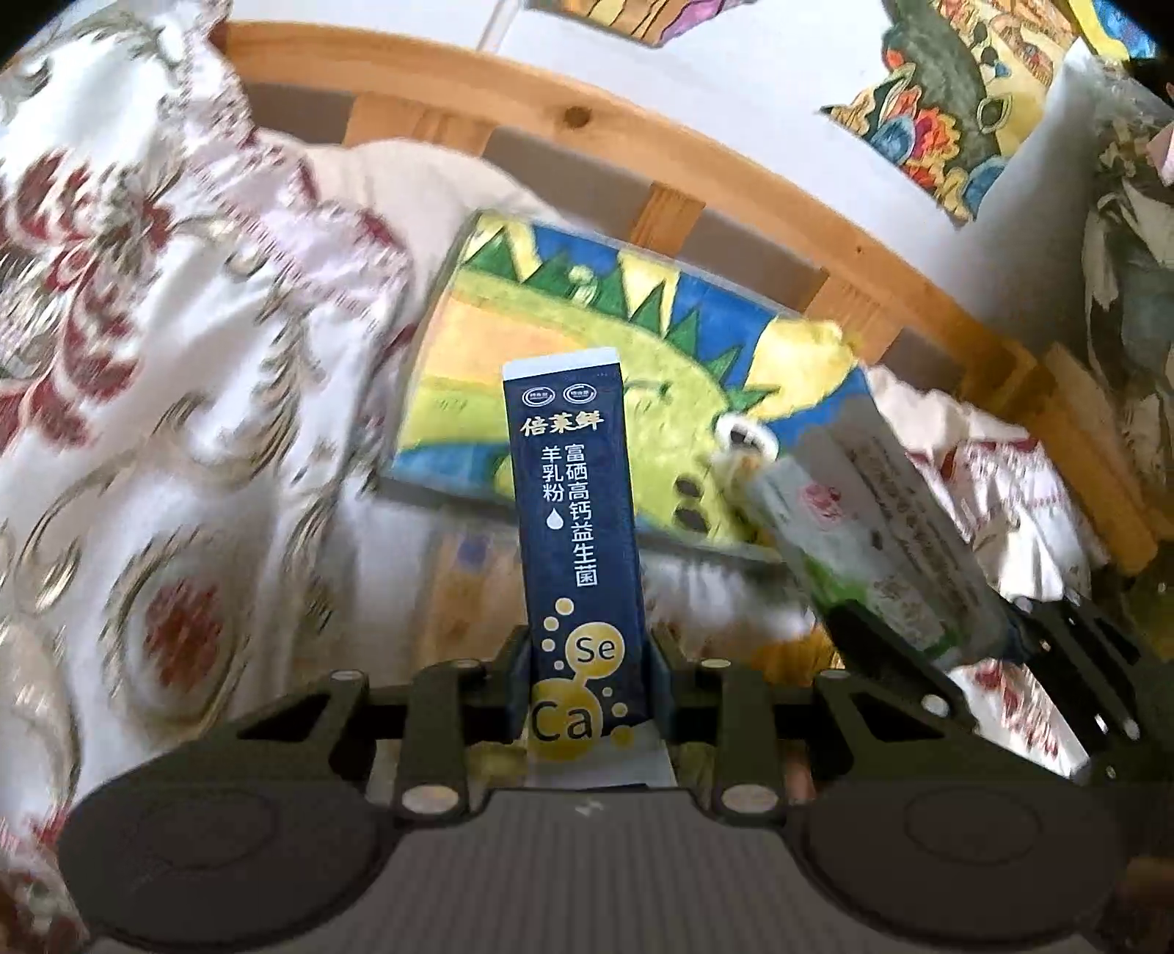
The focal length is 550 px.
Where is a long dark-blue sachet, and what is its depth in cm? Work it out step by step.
Pixel: (577, 529)
Endpoints: (520, 552), (635, 543)
Apparent size = √((635 - 520)² + (552 - 543)²) = 115 px
Physical size ≈ 3.2 cm
Depth = focal length · physical size / apparent size = 550 · 3.2 / 115 = 15.3 cm
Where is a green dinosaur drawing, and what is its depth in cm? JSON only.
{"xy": [646, 390], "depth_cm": 38.0}
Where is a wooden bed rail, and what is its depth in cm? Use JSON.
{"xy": [734, 184], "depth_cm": 39.2}
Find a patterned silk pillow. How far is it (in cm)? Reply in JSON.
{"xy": [169, 368], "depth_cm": 19.8}
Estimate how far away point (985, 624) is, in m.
0.136
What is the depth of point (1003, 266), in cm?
49.4
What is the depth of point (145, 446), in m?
0.165
